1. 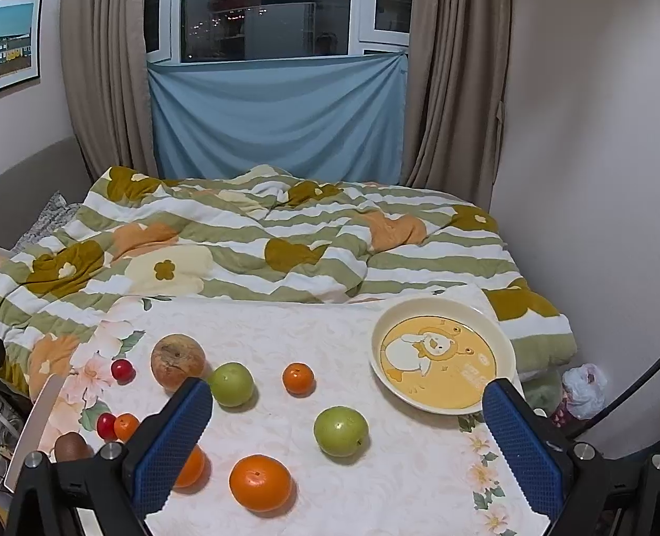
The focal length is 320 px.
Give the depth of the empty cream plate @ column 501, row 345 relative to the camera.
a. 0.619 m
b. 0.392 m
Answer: b
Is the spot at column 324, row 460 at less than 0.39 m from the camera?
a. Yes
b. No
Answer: a
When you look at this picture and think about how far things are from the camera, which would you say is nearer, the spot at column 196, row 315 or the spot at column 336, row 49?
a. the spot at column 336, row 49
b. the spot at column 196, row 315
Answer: b
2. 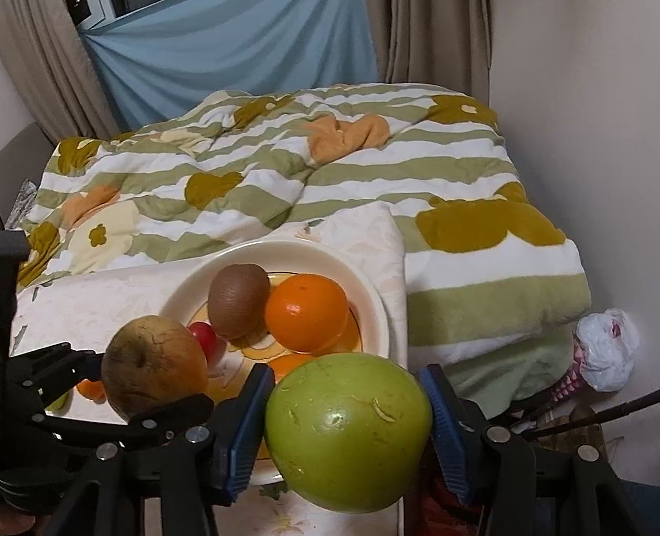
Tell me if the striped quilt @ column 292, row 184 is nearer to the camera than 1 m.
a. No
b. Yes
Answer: b
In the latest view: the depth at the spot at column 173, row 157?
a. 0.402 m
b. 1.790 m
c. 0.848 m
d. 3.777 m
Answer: c
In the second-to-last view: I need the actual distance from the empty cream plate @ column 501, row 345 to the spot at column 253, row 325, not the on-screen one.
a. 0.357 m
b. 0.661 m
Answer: a
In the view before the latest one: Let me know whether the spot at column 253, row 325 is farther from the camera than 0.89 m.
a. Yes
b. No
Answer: b
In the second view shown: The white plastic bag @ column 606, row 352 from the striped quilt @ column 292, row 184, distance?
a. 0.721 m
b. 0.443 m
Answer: a
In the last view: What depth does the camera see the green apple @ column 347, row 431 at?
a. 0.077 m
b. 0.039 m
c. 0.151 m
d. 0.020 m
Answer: a
